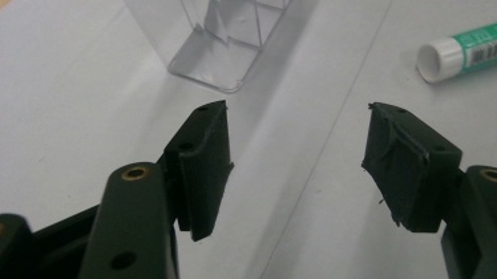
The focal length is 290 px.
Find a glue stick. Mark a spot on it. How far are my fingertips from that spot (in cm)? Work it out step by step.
Where the fingertips would meet: pixel (291, 139), depth ≈ 10.8 cm
Glue stick: pixel (457, 55), depth ≈ 17.2 cm
Ahead = object depth - fingertip depth = 17.2 - 10.8 = 6.4 cm
Right of the fingertips ≈ 10.2 cm
Down from the fingertips ≈ -5.3 cm
Distance = √(ahead² + right² + down²) = √(6.4² + 10.2² + (-5.3)²) = 13.2 cm
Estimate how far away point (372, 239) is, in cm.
15.2
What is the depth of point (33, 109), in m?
0.204
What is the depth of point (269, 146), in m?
0.179
